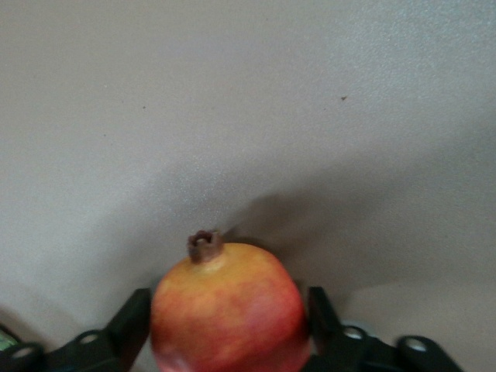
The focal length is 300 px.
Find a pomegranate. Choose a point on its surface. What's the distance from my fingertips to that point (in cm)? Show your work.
Where the fingertips would meet: at (230, 296), depth ≈ 16.4 cm
Pomegranate: at (228, 311), depth ≈ 12.1 cm
Forward = object depth - fingertip depth = 12.1 - 16.4 = -4.3 cm
Right of the fingertips ≈ 0.2 cm
Down from the fingertips ≈ -0.9 cm
Straight-line distance = sqrt(forward^2 + right^2 + down^2) = sqrt((-4.3)^2 + 0.2^2 + (-0.9)^2) = 4.4 cm
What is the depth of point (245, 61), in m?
0.153
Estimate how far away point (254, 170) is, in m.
0.163
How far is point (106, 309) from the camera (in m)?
0.211
